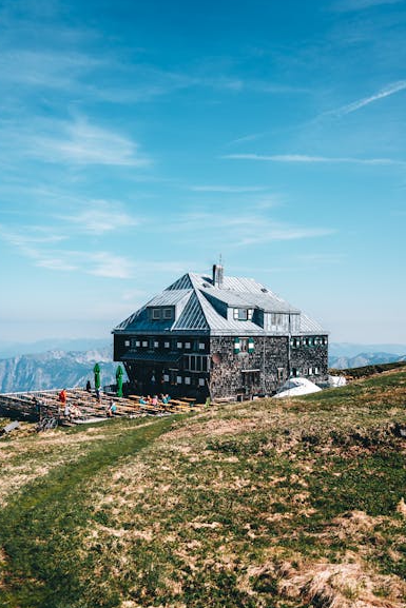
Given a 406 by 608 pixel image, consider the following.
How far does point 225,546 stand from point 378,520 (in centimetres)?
572

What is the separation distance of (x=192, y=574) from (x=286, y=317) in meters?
56.3

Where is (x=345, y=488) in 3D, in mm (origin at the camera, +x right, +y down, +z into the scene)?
(6032, 7857, 19962)

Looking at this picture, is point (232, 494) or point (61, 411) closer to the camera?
point (232, 494)

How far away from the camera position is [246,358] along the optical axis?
61.5m

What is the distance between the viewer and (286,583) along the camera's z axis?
12509 millimetres

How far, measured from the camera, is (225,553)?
48.5 feet

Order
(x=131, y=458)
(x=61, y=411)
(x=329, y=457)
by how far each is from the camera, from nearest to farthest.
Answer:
1. (x=329, y=457)
2. (x=131, y=458)
3. (x=61, y=411)

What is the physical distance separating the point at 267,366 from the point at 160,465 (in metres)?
40.5

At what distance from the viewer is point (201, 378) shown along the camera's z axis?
57303mm

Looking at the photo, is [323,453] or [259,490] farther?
[323,453]

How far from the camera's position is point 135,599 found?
12366 mm

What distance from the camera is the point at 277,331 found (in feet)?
217

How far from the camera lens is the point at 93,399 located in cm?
5944

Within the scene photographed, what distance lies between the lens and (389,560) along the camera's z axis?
544 inches

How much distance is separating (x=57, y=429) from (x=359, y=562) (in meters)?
36.9

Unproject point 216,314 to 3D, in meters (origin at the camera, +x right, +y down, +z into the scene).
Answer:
(1.76, 1.49, 61.55)

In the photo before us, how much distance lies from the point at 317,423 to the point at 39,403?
125 feet

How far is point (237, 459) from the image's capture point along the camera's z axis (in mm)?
24952

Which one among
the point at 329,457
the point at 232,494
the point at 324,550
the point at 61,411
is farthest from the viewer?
the point at 61,411

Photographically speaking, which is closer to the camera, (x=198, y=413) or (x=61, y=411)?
(x=198, y=413)

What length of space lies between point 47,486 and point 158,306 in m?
41.4

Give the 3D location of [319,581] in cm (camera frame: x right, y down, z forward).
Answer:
(305, 732, 1228)
